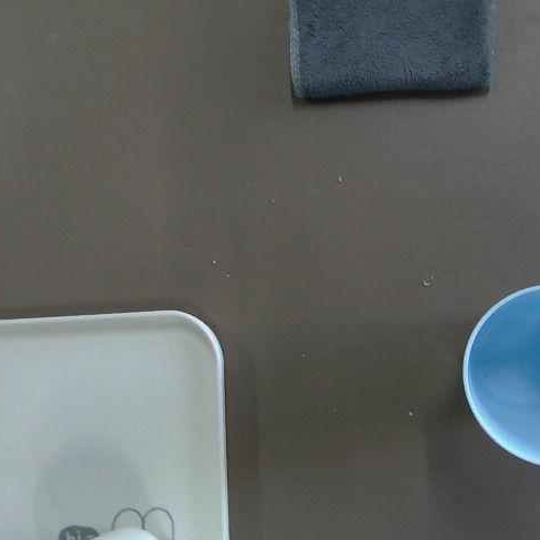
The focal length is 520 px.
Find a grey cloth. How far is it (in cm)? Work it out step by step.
Pixel: (352, 45)
Endpoints: (291, 48), (491, 48)
Span in the image = 491 - 291 = 200 px
Actual span ≈ 12.0 cm
Depth = focal length · actual span / span in the image = 520 · 12.0 / 200 = 31.2 cm
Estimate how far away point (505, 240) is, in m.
0.308
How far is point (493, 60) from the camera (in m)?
0.319
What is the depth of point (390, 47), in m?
0.318
